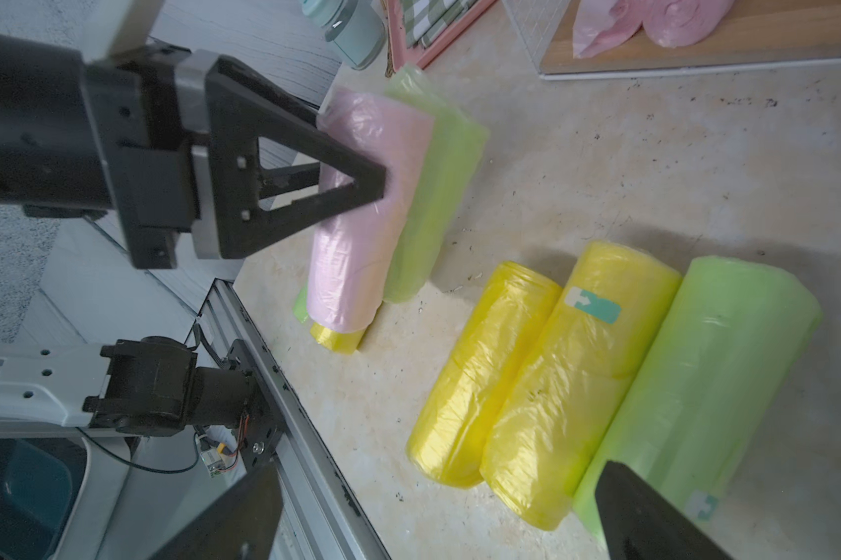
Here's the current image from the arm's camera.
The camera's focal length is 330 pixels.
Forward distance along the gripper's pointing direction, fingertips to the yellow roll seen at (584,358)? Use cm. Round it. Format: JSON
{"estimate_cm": 7}

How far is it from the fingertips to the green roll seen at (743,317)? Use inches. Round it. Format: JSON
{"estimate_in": 5}

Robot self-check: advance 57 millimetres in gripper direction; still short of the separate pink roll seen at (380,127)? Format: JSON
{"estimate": true}

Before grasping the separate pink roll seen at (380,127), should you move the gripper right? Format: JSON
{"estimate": false}

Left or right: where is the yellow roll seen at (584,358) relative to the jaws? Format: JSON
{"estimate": "right"}

